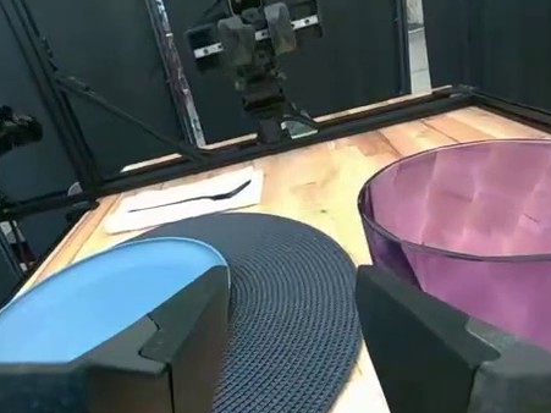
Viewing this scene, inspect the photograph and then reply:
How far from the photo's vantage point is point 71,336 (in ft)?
1.222

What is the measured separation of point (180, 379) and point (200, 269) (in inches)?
14.63

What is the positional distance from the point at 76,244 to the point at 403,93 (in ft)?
4.349

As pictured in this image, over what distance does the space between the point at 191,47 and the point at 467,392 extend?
1.765 ft

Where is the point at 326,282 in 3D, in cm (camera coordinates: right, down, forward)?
(4.6, 7.0, 36.6)

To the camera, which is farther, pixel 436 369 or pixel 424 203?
pixel 424 203

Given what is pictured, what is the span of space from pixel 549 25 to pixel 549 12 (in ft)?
0.136

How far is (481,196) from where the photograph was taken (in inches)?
7.04

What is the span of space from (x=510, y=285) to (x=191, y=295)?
3.36 inches

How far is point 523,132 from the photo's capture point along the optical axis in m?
0.575

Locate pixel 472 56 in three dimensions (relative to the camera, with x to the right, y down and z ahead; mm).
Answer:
(735, -561, 1528)

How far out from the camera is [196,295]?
8.3cm

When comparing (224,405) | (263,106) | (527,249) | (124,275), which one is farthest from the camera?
(263,106)

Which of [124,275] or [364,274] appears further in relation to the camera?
[124,275]

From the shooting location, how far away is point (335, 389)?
0.862ft

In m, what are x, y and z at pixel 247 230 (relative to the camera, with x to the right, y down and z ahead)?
(-0.035, 0.030, 0.490)

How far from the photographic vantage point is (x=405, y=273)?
0.123 meters

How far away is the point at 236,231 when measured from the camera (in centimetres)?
49.6

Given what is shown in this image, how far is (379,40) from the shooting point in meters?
1.450

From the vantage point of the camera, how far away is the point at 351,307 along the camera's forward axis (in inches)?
13.05

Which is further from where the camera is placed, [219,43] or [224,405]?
[219,43]

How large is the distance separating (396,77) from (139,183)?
112.1 centimetres

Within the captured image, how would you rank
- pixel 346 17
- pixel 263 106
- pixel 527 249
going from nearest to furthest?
pixel 527 249
pixel 263 106
pixel 346 17
